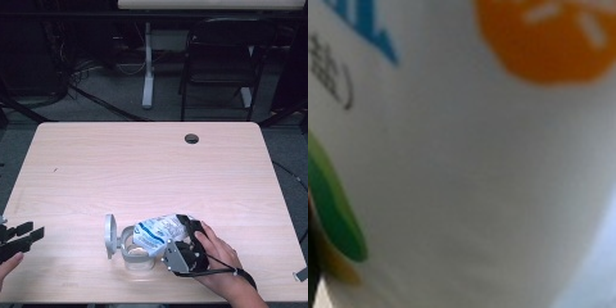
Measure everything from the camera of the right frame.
Measured in 3D, the distance from the spot at pixel (478, 290) to the white bag at pixel (514, 101) is twenty-seven millimetres.
Between the spot at pixel (536, 37) and the spot at pixel (416, 290), the one that lies farther from the camera is the spot at pixel (416, 290).
Looking through the camera, the white bag at pixel (514, 101) is about forty-six millimetres away.
In camera coordinates, the spot at pixel (406, 39) has a depth of forty-five millimetres.
The estimated distance from the spot at pixel (416, 290) to the spot at pixel (406, 39) is thirty-six millimetres.
